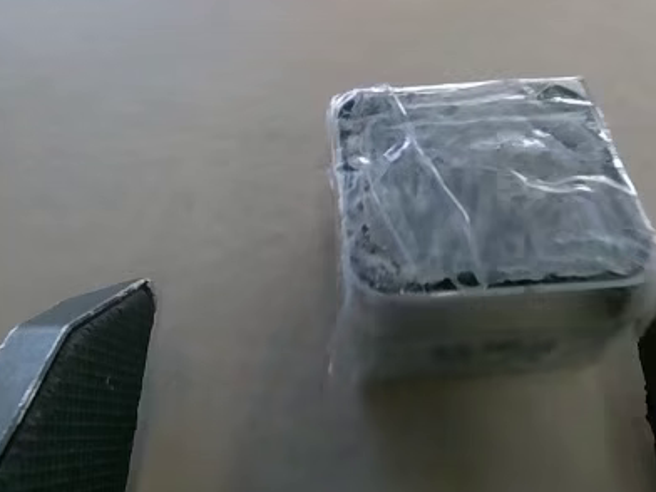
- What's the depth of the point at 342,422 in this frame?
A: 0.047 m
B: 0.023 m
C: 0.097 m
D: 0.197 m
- C: 0.097 m
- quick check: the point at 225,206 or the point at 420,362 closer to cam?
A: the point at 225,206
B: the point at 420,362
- B: the point at 420,362
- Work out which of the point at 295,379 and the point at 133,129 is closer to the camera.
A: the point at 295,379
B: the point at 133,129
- A: the point at 295,379
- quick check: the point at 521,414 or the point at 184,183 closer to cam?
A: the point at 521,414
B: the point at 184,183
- A: the point at 521,414
